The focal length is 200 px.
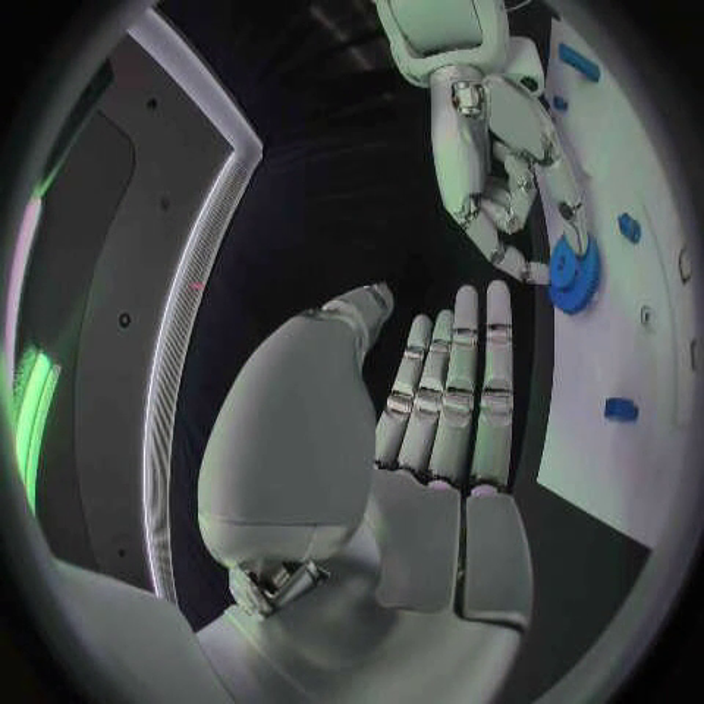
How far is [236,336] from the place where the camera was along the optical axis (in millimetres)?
695

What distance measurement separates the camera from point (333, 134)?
895 millimetres

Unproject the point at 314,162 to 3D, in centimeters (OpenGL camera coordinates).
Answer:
(-21.4, 79.7, -86.0)

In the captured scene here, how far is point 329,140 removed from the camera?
889 mm

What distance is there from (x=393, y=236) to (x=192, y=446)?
3.361ft

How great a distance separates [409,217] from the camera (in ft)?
1.88

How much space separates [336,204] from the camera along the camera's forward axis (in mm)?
704

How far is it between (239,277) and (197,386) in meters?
0.44

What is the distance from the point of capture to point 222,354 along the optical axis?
0.70 meters

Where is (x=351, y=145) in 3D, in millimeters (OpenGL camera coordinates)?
(-21, 823, -800)

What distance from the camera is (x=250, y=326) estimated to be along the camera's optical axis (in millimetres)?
680

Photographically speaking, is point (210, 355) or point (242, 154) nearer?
point (210, 355)

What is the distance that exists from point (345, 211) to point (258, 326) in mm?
461

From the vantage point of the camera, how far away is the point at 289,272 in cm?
68.2

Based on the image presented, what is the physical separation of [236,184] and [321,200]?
0.81 m

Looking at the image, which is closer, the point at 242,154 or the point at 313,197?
the point at 313,197

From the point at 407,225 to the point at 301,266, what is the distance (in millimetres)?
374

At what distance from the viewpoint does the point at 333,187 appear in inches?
29.29

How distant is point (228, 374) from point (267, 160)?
4.080ft

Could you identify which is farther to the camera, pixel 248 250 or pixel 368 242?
pixel 248 250

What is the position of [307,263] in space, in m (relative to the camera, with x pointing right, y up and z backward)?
(-0.168, 0.248, -0.664)
